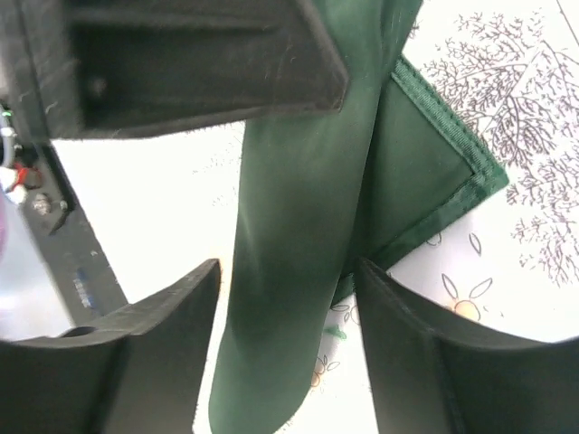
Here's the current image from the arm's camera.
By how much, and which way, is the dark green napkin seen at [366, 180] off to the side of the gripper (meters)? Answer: right: 0.032 m
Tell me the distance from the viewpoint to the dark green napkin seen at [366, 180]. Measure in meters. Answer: 0.143 m
